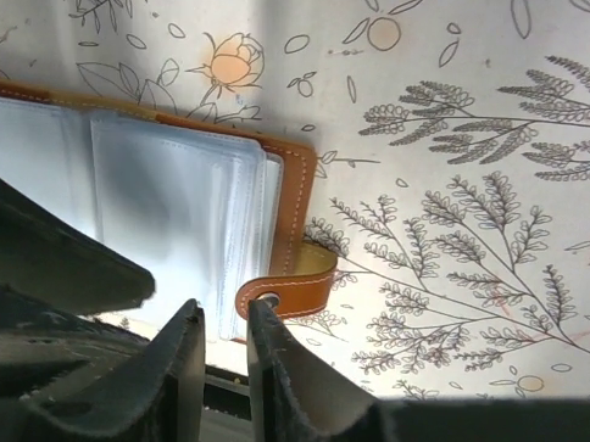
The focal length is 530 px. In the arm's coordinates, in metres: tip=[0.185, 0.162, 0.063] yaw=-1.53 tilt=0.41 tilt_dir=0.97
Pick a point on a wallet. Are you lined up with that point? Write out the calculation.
Wallet: pixel (182, 190)
Spot straight below the gripper: (275, 212)
Error right in the image ≈ -0.036 m
Error up in the image ≈ 0.003 m
Image right, in the arm's axes = (cos(yaw), sin(yaw)) = (cos(-1.53), sin(-1.53)) = (0.041, -0.999)
Image up, in the arm's axes = (-sin(yaw), cos(yaw)) = (0.999, 0.041)
Move = error right · image right + error up · image up = -0.036 · (0.041, -0.999) + 0.003 · (0.999, 0.041) = (0.002, 0.036) m
Goal = tip + move = (0.185, 0.162) + (0.002, 0.036) = (0.187, 0.198) m
Distance to move = √(0.002² + 0.036²) = 0.036 m
Lined up (within 0.02 m)? 0.036 ≥ 0.02, so no
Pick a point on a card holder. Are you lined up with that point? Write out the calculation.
Card holder: pixel (296, 281)
Spot straight below the gripper: (275, 212)
Error right in the image ≈ 0.012 m
Error up in the image ≈ -0.019 m
Image right, in the arm's axes = (cos(yaw), sin(yaw)) = (cos(-1.53), sin(-1.53)) = (0.041, -0.999)
Image up, in the arm's axes = (-sin(yaw), cos(yaw)) = (0.999, 0.041)
Move = error right · image right + error up · image up = 0.012 · (0.041, -0.999) + (-0.019) · (0.999, 0.041) = (-0.018, -0.013) m
Goal = tip + move = (0.185, 0.162) + (-0.018, -0.013) = (0.167, 0.149) m
Distance to move = √((-0.018)² + (-0.013)²) = 0.022 m
Lined up (within 0.02 m)? 0.022 ≥ 0.02, so no
